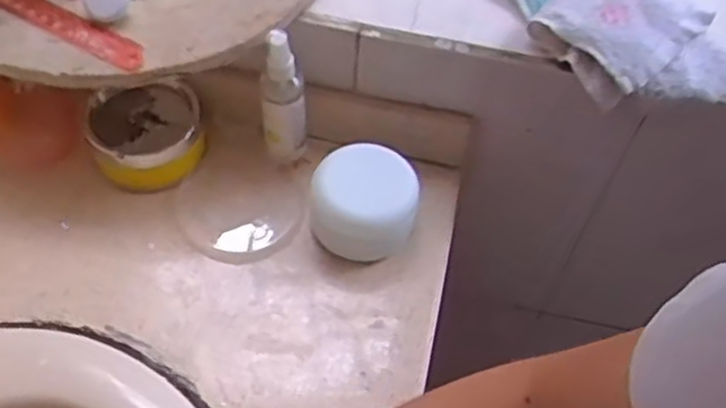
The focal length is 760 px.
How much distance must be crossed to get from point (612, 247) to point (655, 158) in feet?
0.501

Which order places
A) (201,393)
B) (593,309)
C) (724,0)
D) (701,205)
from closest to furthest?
1. (201,393)
2. (724,0)
3. (701,205)
4. (593,309)

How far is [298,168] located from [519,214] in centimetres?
24.3

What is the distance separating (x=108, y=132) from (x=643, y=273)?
0.585 metres

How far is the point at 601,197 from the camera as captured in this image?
755 millimetres

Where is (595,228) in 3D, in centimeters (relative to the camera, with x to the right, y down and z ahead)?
(24.4, 2.5, 79.8)

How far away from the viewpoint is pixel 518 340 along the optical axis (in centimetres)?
97.4

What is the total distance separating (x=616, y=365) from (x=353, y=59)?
1.164 feet

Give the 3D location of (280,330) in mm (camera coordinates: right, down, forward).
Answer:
(-67, 103, 617)

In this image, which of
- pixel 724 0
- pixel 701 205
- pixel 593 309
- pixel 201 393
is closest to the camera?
pixel 201 393

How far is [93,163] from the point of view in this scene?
0.677m

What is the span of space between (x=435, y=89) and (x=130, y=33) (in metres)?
0.256

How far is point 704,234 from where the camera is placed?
0.788 meters

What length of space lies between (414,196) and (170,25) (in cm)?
23.9

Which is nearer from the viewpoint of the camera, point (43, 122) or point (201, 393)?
point (201, 393)

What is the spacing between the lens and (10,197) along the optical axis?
2.173ft

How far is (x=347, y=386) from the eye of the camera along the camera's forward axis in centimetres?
59.7

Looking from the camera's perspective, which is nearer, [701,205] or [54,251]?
[54,251]

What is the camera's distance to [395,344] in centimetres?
61.5

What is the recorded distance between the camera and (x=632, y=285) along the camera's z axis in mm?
878

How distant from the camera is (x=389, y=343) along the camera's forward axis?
0.616m

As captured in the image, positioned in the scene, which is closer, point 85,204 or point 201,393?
point 201,393

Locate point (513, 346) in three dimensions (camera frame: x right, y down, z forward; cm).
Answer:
(19.4, 18.4, 98.0)
